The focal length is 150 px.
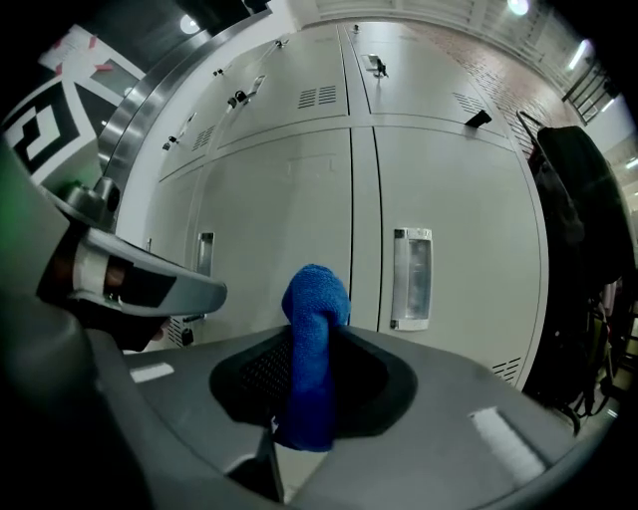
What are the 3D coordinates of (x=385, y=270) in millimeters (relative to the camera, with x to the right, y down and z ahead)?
(68, 18, 146)

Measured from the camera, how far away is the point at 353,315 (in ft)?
0.490

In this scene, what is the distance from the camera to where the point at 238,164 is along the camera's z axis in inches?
8.32

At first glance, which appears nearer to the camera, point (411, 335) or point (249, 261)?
point (411, 335)

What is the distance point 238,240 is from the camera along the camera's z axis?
19.3 centimetres

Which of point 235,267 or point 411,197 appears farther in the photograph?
point 235,267

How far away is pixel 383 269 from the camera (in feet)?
0.482

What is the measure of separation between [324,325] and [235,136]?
0.345 m

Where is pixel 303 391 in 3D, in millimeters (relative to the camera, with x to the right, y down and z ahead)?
(-9, 84, 71)

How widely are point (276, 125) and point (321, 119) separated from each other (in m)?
0.079

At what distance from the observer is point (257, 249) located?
0.604ft

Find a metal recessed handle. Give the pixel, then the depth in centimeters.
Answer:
(411, 278), 13.9 centimeters

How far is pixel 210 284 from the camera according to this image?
94mm

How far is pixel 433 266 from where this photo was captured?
134 mm

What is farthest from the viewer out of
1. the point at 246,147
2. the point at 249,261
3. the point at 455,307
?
the point at 246,147

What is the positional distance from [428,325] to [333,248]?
0.432 ft

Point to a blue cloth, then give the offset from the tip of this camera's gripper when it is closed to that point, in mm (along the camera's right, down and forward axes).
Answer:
[311,349], offset (3, 1, -30)

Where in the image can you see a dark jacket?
[572, 249]

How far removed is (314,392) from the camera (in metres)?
0.071

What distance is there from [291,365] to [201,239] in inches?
9.50
